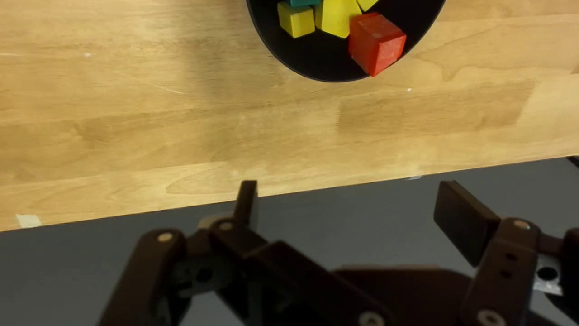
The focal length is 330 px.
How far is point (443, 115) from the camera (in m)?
0.443
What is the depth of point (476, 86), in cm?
42.3
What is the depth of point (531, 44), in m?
0.401
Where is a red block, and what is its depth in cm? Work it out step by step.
Position in the image: (377, 37)
Edges: (351, 19), (394, 62)
Size in the image = sqrt((394 - 351)^2 + (62 - 19)^2) = 61 px
Real size ≈ 5.4 cm
Distance from the camera = focal length * real size / size in the image = 330 * 5.4 / 61 = 29.2 cm
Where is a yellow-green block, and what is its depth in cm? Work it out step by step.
Position in the image: (296, 16)
Edges: (279, 20), (313, 16)
Size in the image = sqrt((313 - 279)^2 + (20 - 16)^2) = 34 px
Real size ≈ 3.2 cm
Distance from the camera = focal length * real size / size in the image = 330 * 3.2 / 34 = 31.1 cm
